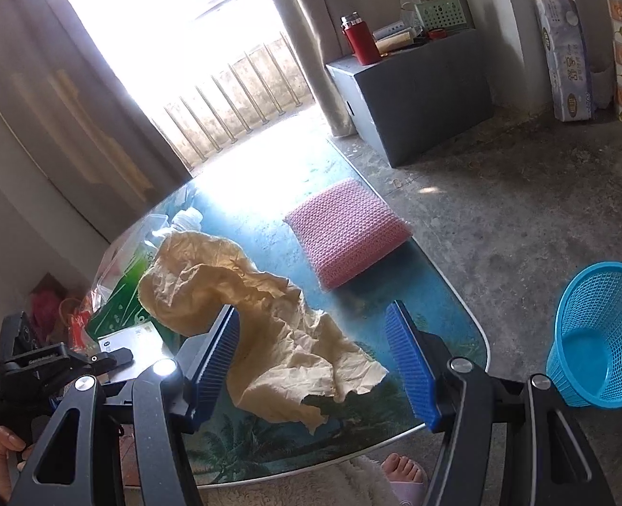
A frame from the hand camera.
Estimate the distance from the camera to pixel [179, 121]. Measure in centimeters. Round it. Answer in a sentence. -> Seen from the camera, pixel [179, 121] lies at a depth of 199 cm.
Am I right that pixel [255, 147] is closer to the camera than pixel [410, 426], or not? -> No.
Who's farther from the camera here, pixel [385, 136] or pixel [189, 39]? Answer in a sentence. -> Of the pair pixel [385, 136] and pixel [189, 39], the one farther out is pixel [189, 39].
From the camera, how far is pixel [218, 469], in centimeters? Round it. Tell me briefly. -> The camera sees pixel [218, 469] at a depth of 18 cm.
Tell me the distance between pixel [333, 55] and pixel [189, 39]. Measure in centimeters. Round it. Tell me briefly. -> The estimated distance from pixel [189, 39] to pixel [333, 55] is 131 cm.
From where this photo was taken, how far away is pixel [333, 55], in centimeters? Round it. Tell me briefly. -> Measured from the camera, pixel [333, 55] is 103 cm away.
